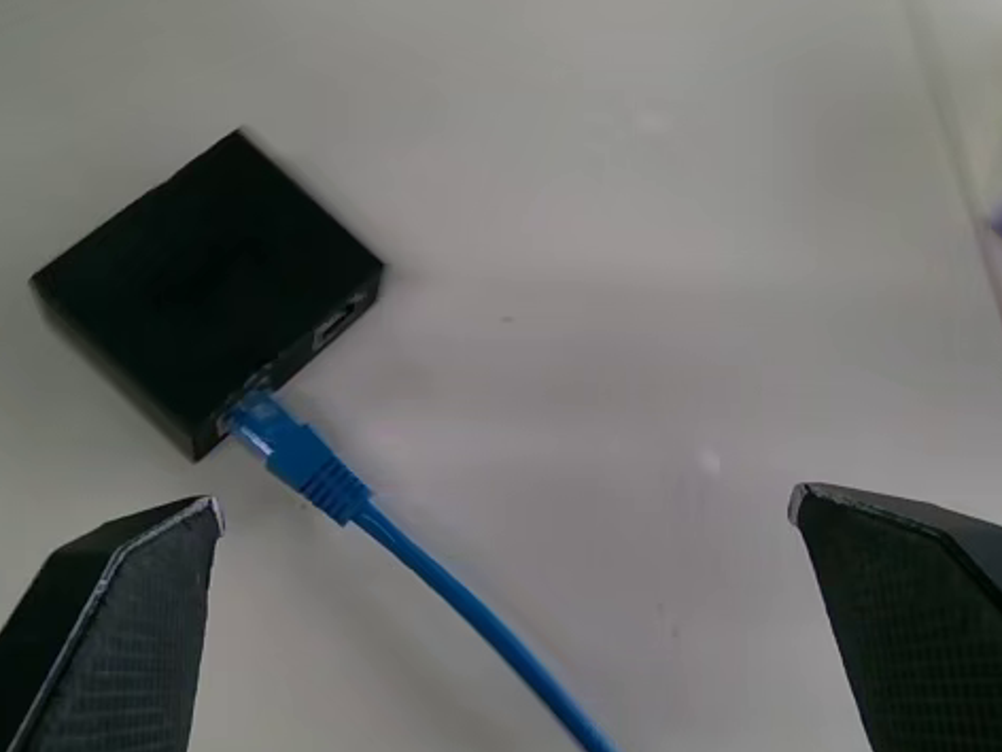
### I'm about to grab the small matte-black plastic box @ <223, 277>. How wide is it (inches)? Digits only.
2.2

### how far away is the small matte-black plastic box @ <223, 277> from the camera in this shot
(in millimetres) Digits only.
168

